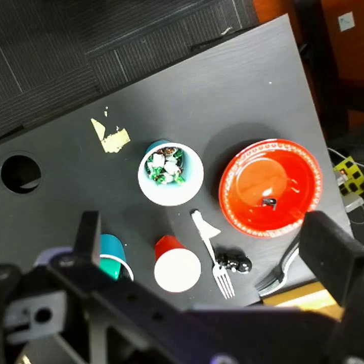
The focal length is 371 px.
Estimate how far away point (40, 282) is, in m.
0.113
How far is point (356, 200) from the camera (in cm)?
145.6
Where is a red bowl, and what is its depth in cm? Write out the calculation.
Position in the image: (253, 177)
Endpoints: (232, 226), (306, 149)
Span in pixels = sqrt((306 - 232)^2 + (226 - 149)^2) = 107 px
Actual span: about 18.1 cm
Depth = focal length * actual span / span in pixels = 371 * 18.1 / 107 = 62.8 cm
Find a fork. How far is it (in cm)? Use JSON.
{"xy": [218, 269], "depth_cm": 73.8}
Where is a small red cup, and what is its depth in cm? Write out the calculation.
Position in the image: (177, 267)
Endpoints: (158, 284), (187, 249)
Span in pixels = sqrt((187 - 158)^2 + (284 - 249)^2) = 45 px
Actual span: about 7.5 cm
Depth = focal length * actual span / span in pixels = 371 * 7.5 / 45 = 61.8 cm
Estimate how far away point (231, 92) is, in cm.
64.4
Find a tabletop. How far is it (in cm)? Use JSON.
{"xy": [65, 186], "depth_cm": 68.6}
